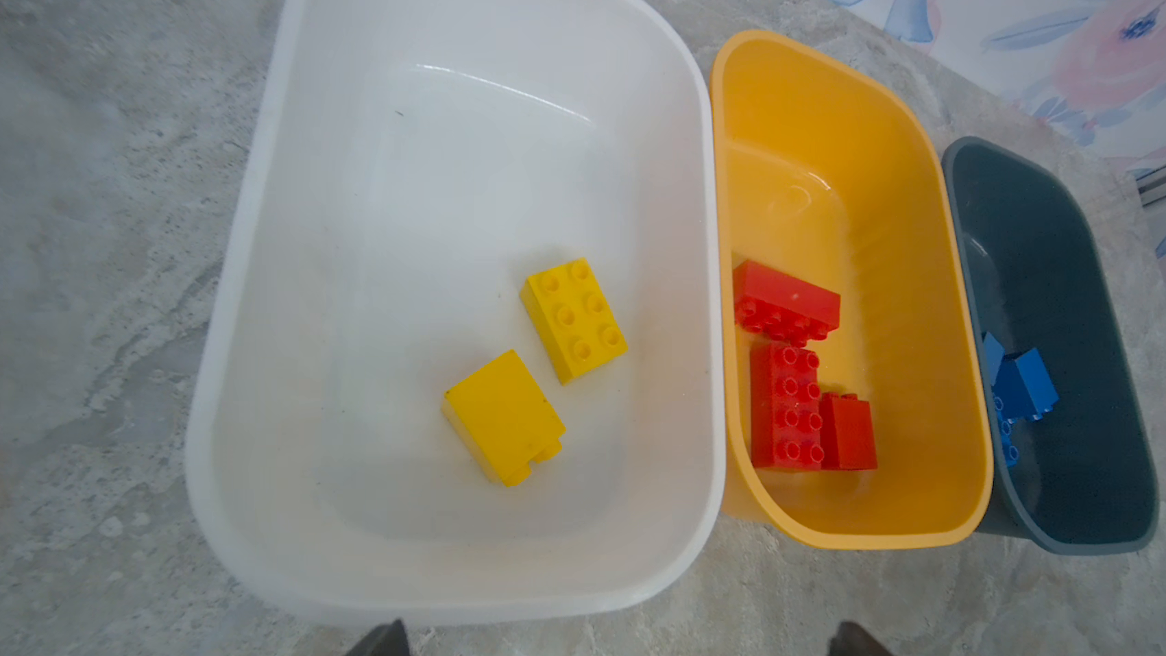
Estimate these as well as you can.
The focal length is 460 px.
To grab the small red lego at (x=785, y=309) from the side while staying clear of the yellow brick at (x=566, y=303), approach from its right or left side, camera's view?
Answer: right
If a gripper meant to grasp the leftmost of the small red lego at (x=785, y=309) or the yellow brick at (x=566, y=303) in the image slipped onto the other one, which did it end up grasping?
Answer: the small red lego
